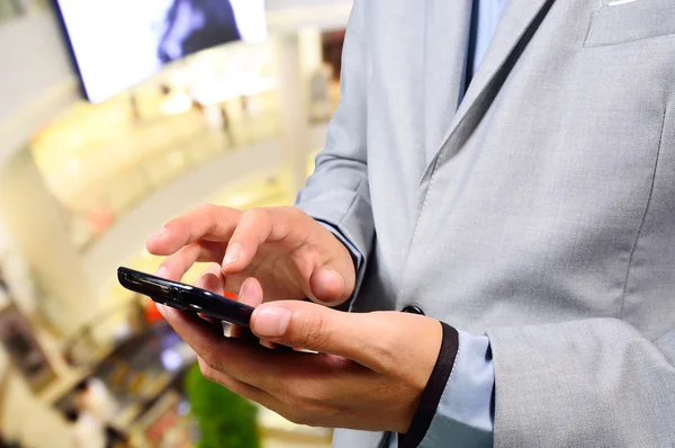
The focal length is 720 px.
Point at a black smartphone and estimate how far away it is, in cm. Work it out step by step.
Position in the image: (186, 297)
Edges: (117, 275), (250, 317)
Apparent size = √((250 − 117)² + (317 − 275)²) = 139 px
Physical size ≈ 8.4 cm
Distance from the camera = focal length × physical size ÷ apparent size = 720 × 8.4 ÷ 139 = 43.5 cm
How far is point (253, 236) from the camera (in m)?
0.504
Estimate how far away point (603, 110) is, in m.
0.485
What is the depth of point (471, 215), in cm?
52.9
